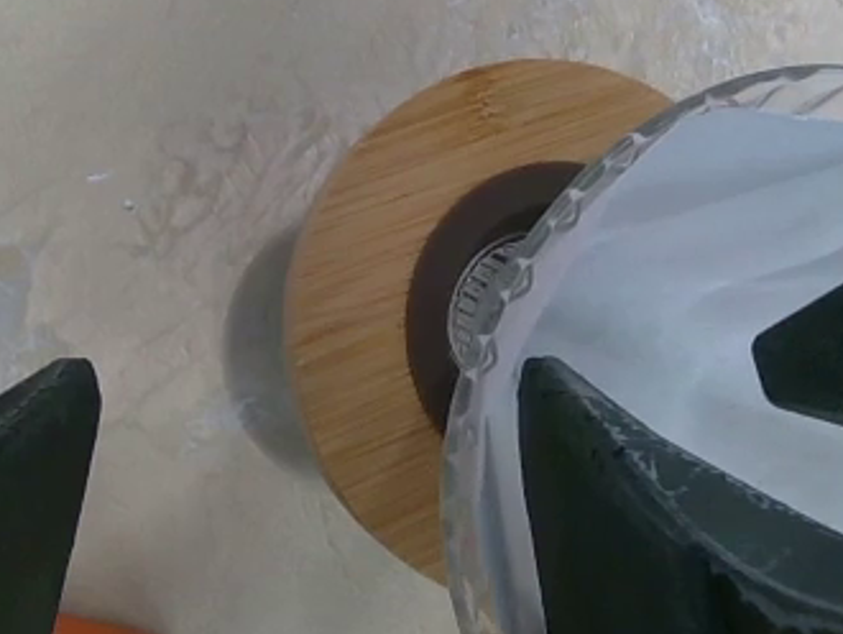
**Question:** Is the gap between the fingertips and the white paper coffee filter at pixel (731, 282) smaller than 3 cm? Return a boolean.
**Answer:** False

